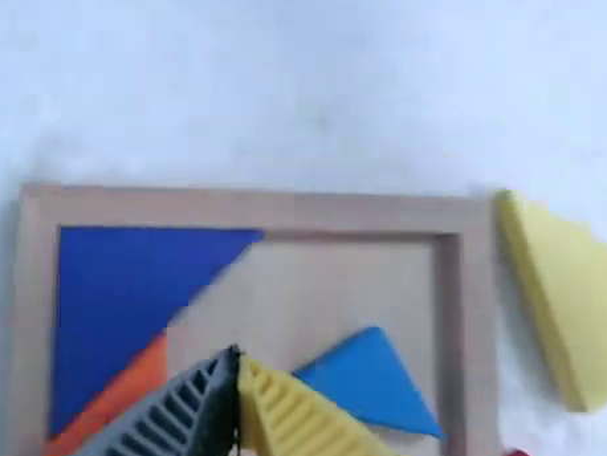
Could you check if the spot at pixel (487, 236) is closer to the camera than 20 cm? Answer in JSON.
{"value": true}
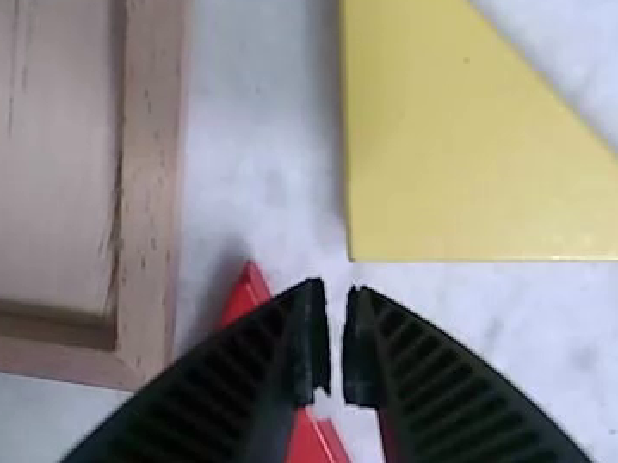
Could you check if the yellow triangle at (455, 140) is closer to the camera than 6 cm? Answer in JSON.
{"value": false}
